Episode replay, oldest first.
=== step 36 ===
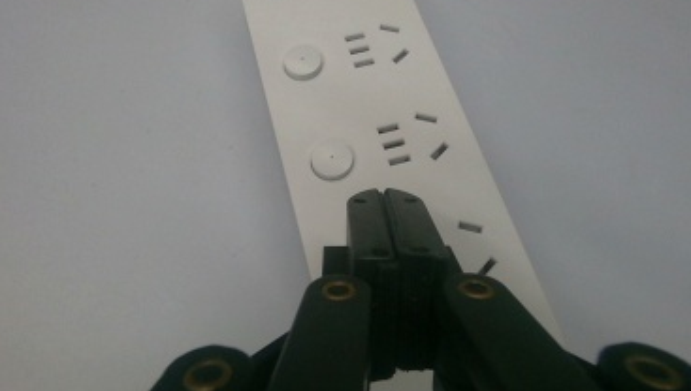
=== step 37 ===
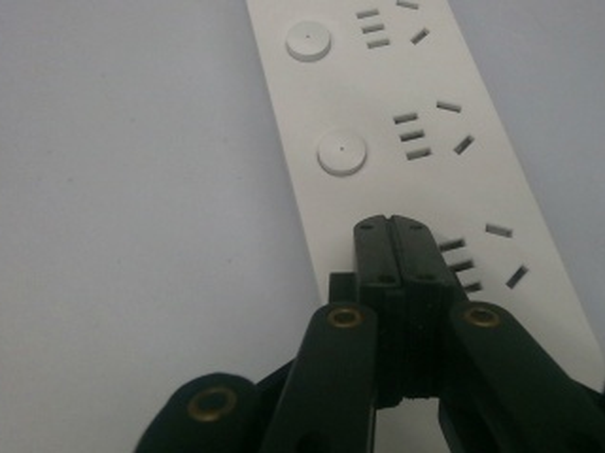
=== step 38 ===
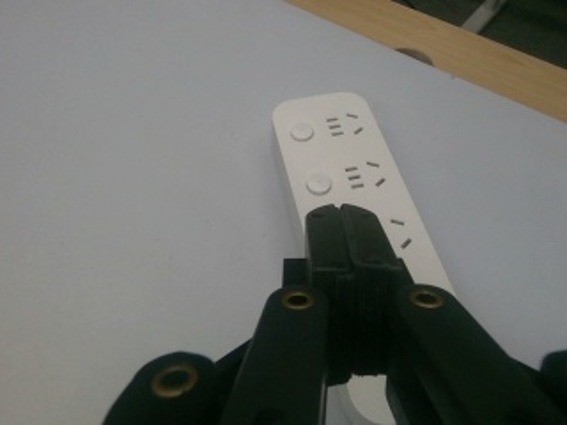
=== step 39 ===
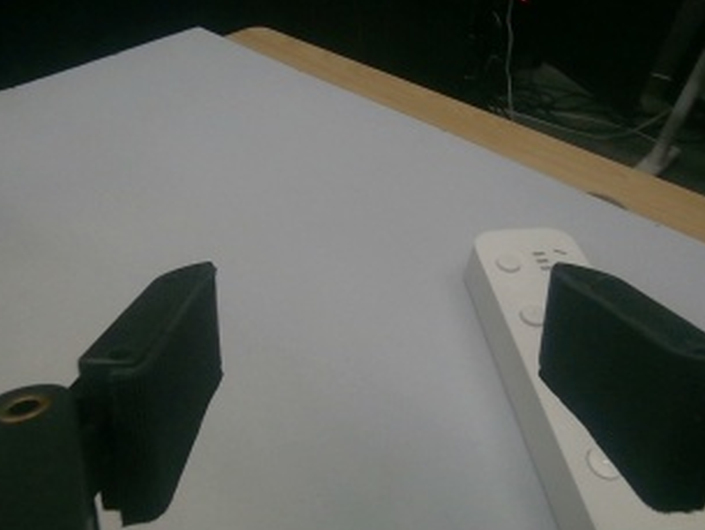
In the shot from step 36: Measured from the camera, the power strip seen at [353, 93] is 14.9 centimetres away.
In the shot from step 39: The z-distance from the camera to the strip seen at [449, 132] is 49.4 centimetres.
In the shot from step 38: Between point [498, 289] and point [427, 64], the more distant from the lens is point [427, 64].
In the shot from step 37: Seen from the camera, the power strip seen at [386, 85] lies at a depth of 12.7 centimetres.
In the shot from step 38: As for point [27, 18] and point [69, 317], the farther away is point [27, 18].
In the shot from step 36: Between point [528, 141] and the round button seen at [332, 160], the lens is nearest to the round button seen at [332, 160].
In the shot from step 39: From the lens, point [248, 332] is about 30.3 centimetres away.
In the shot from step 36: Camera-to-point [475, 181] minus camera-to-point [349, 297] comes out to 6.7 centimetres.
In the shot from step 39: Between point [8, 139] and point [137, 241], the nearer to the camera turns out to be point [137, 241].
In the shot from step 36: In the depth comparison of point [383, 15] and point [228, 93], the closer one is point [383, 15].
